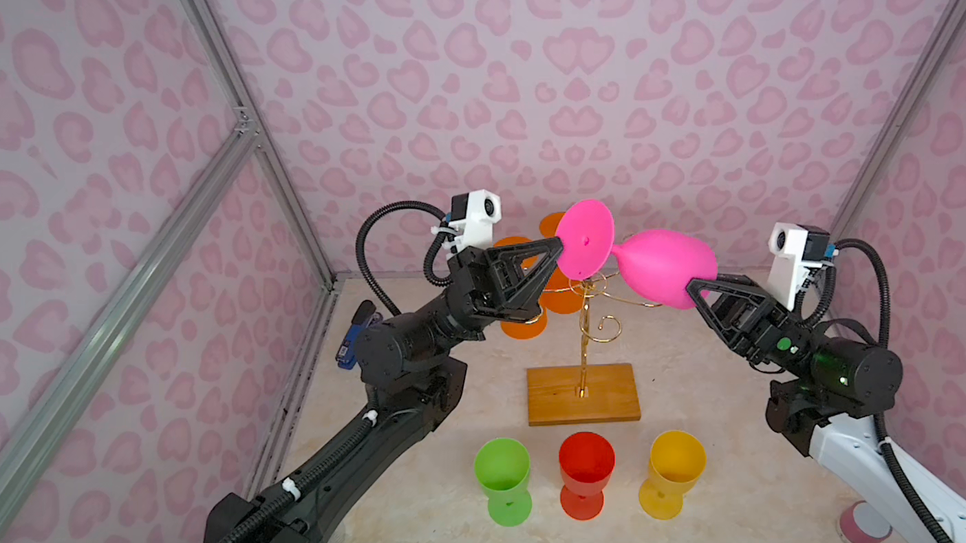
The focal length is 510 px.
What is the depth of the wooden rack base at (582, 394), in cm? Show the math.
Endpoints: (528, 397), (637, 391)
Real size ≈ 21.5 cm
Size in the image = √((637 − 528)² + (397 − 391)²) = 109 px
Depth = focal length × real size / size in the image = 510 × 21.5 / 109 = 100.6 cm
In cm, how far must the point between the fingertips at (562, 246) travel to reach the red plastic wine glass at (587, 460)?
40.6
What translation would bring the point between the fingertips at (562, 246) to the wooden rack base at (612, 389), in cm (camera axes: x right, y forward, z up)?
11.2, 50.7, -20.8
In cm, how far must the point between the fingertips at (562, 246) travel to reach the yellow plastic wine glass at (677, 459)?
46.7
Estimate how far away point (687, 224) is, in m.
1.173
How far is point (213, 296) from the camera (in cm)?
87.5
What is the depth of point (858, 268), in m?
1.135
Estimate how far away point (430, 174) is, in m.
1.062
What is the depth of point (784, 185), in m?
1.092
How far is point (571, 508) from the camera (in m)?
0.873
